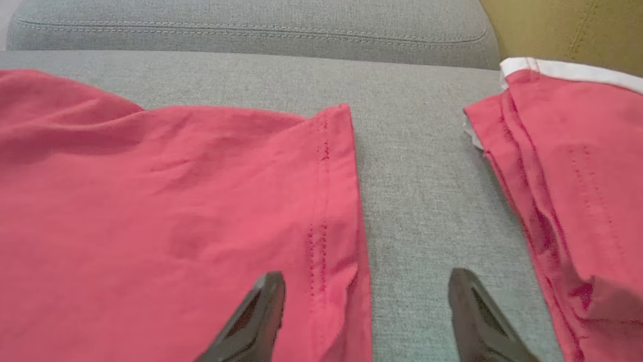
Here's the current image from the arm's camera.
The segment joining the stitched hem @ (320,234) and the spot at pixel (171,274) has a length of 52 mm.
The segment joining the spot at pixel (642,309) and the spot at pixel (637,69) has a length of 380 mm.
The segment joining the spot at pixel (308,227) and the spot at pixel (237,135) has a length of 69 mm.
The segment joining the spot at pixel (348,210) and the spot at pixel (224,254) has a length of 47 mm.
